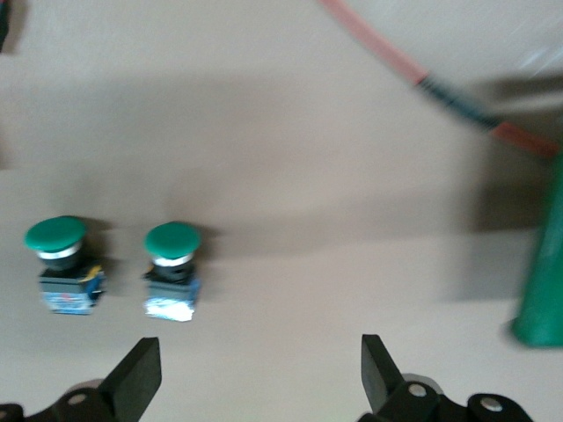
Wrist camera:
What's the spacing between the jaw tips and the green-capped button at pixel [171, 241]? (in cm) A rough figure will do. -> 12
